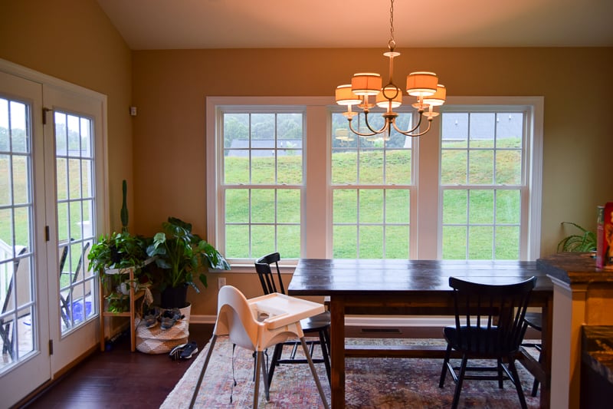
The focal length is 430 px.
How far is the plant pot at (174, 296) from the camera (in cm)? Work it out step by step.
Endpoints: (160, 296), (186, 296)
True size: about 22.9 cm
Size in pixels = 186 - 160 = 26 px
Distance = focal length * true size / size in pixels = 430 * 22.9 / 26 = 378.7 cm
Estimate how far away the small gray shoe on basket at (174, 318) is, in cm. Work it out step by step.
Endpoints: (160, 317), (184, 317)
True size: about 19.8 cm
Size in pixels = 184 - 160 = 24 px
Distance = focal length * true size / size in pixels = 430 * 19.8 / 24 = 354.8 cm
